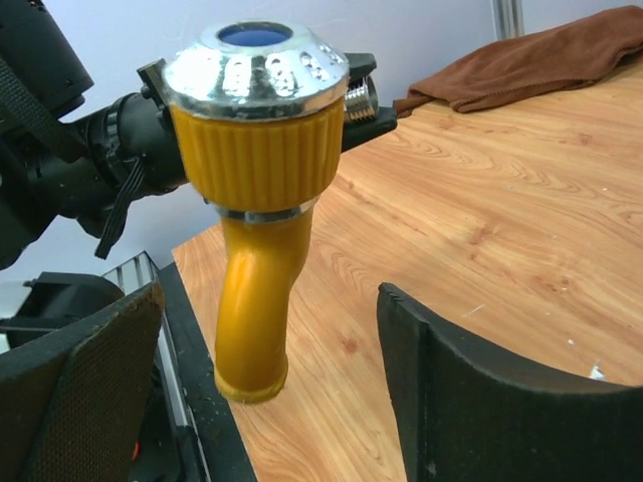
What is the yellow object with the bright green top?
The top of the yellow object is shiny silver with a blue center, not green, and I can't tell for sure what the object is.
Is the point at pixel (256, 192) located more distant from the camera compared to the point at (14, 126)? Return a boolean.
False
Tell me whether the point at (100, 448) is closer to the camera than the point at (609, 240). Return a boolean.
True
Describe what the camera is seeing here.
A yellow object with a shiny silver top and a curved lower part is in front of some black equipment on the left. Behind it is a wood-grain tabletop with a brown cloth near the back edge. Dark gripper fingers show at the bottom of the view.
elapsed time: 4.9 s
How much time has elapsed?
The elapsed time is 4.9 s.
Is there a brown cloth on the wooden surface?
Yes, a brown cloth is lying on the wooden surface.
